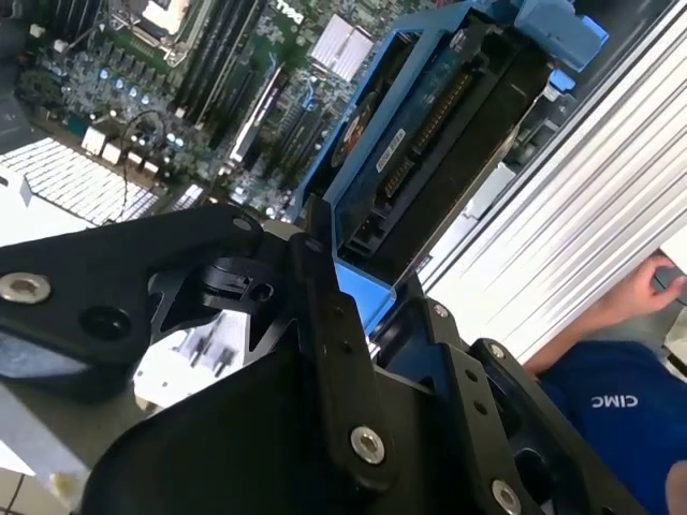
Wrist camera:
straight-line distance the surface at (184, 279) to the surface at (224, 100): 14.6 inches.
distance from camera to the surface at (120, 16): 15.1 inches.
lens-to-surface at (184, 279) distance: 3.7 inches.
